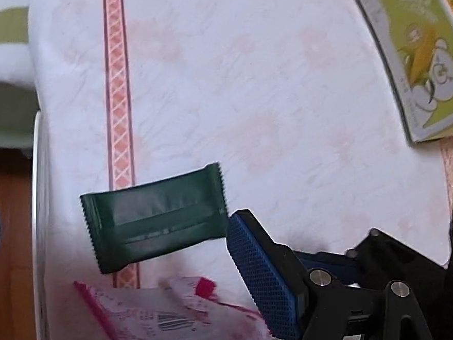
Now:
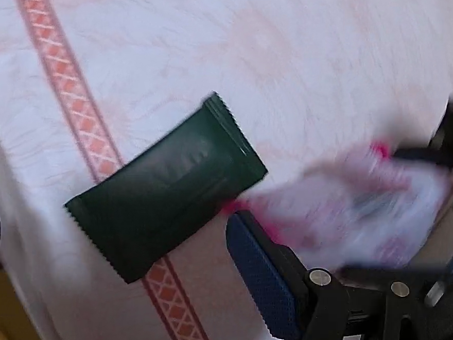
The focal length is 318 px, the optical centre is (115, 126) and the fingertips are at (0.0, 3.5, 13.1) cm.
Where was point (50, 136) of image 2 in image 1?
[90, 141]
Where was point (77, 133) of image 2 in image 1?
[111, 149]
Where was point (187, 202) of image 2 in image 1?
[168, 230]
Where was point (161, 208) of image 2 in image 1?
[149, 226]
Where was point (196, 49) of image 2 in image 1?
[217, 127]
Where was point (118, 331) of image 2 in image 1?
[79, 309]
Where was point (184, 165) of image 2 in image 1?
[178, 203]
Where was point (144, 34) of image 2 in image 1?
[186, 101]
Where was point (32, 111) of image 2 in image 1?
[83, 117]
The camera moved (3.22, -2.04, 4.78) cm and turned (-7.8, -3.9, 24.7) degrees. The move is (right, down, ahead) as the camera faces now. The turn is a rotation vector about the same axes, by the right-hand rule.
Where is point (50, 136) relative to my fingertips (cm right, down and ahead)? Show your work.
Match in image 1: (90, 141)
Lens distortion: small
With the camera's turn undone = (90, 141) rotated by (7.8, 3.9, -24.7) degrees = (110, 103)
Shift in x = 110 − 50 = 60 px
Pixels from centre = 110 − 115 = -5 px
Depth = (focal length × move right − pixels from centre × move ahead) ÷ shift = (318 × 3.22 − (-5) × 4.78) ÷ 60 = (1023.96 − (-23.9)) ÷ 60 = 1047.86 ÷ 60 = 17.5 cm
Right of the camera = (x − centre x) × depth ÷ focal length = (50 − 115) × 17.5 ÷ 318 = -3.6 cm
Down from the camera = (y − centre y) × depth ÷ focal length = (136 − 126) × 17.5 ÷ 318 = 0.6 cm
From the fingertips = (right, down, depth) − fingertips = (-3.6, 0.6, 17.5) − (0.0, 3.5, 13.1) = (-3.6, -2.9, 4.4) cm
If I closed now, would that point be between the fingertips? no
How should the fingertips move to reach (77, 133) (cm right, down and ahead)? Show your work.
Match in image 1: (111, 149)
Lens distortion: small
With the camera's turn undone = (111, 149) rotated by (7.8, 3.9, -24.7) degrees = (133, 102)
Shift in x = 133 − 77 = 56 px
Pixels from centre = 133 − 115 = 18 px
Depth = (focal length × move right − pixels from centre × move ahead) ÷ shift = (318 × 3.22 − 18 × 4.78) ÷ 56 = (1023.96 − 86.04) ÷ 56 = 937.92 ÷ 56 = 16.7 cm
Right of the camera = (x − centre x) × depth ÷ focal length = (77 − 115) × 16.7 ÷ 318 = -2.0 cm
Down from the camera = (y − centre y) × depth ÷ focal length = (133 − 126) × 16.7 ÷ 318 = 0.4 cm
From the fingertips = (right, down, depth) − fingertips = (-2.0, 0.4, 16.7) − (0.0, 3.5, 13.1) = (-2.0, -3.1, 3.6) cm
If I closed now, would that point be between the fingertips? no
